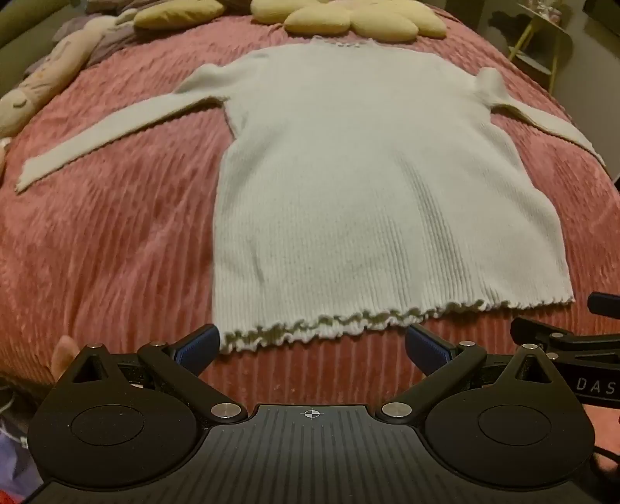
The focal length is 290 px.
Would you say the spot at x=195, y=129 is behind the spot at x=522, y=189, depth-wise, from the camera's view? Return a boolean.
true

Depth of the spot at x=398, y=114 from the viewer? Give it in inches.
around 13 in

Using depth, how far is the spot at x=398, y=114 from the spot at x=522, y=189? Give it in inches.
around 7 in

